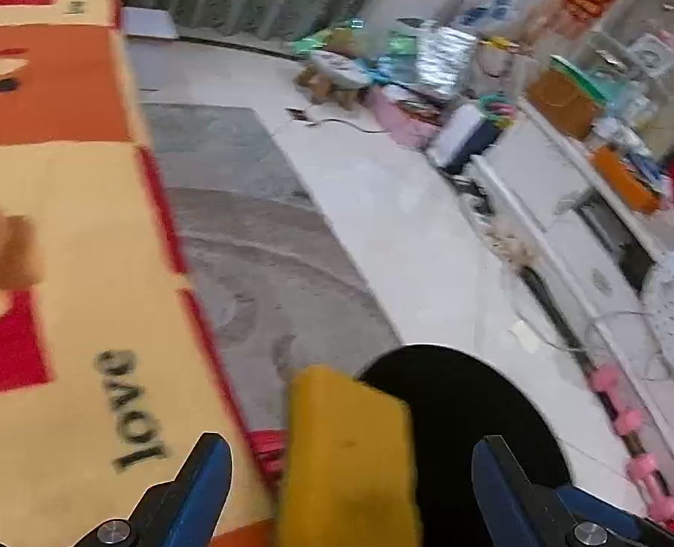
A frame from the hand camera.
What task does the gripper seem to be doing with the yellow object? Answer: Picking up or moving it
what is distance of point (60,339) to the camera
(Unit: millimeters) Answer: 185 millimeters
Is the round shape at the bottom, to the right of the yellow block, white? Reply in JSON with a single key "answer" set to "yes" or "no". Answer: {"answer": "no"}
i need the depth for the yellow sponge at pixel (348,476)
(Unit: millimeters) Answer: 179 millimeters
Depth reading at point (636,418) in millimeters? Answer: 1178 millimeters
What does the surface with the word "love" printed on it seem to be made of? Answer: Soft fabric
